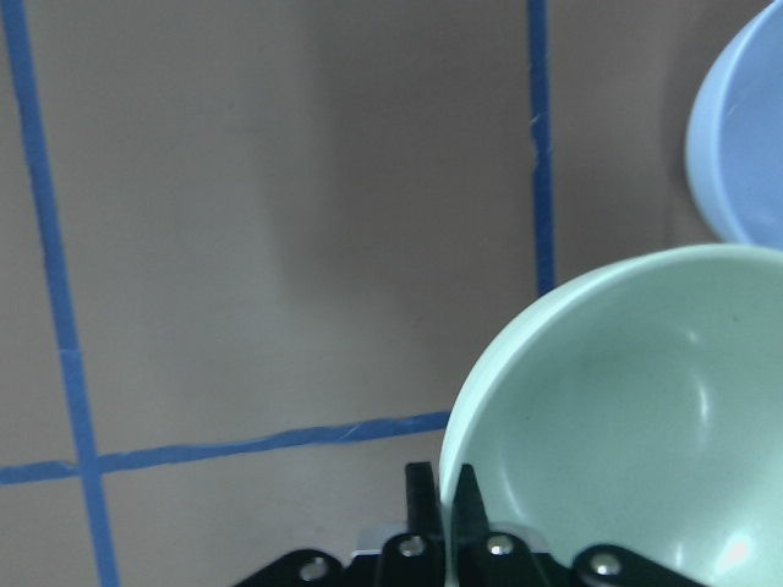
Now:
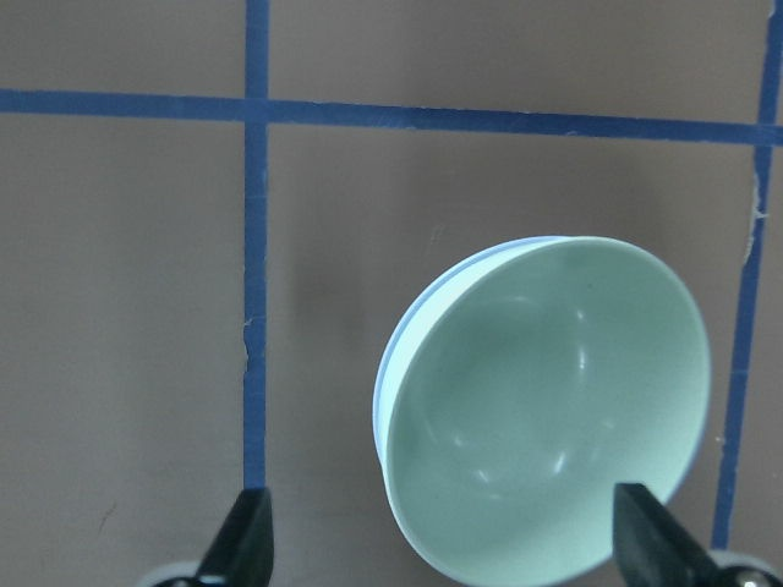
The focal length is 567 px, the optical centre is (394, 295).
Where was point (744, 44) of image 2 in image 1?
out of view
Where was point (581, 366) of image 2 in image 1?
out of view
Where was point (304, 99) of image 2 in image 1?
out of view
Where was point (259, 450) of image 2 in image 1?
[549, 242]
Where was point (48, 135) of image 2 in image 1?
out of view
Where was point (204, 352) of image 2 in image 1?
[495, 154]
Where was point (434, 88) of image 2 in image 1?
out of view
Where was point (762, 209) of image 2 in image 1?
out of view
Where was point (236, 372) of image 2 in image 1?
[524, 170]
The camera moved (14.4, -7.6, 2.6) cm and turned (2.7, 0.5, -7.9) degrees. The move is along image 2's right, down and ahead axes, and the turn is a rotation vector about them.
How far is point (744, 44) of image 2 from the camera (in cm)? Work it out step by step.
Match in image 1: out of view, so can't triangulate
Estimated depth ≈ 26.7 cm
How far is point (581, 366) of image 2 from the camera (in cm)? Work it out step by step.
Match in image 1: out of view, so can't triangulate
Estimated depth ≈ 26.4 cm
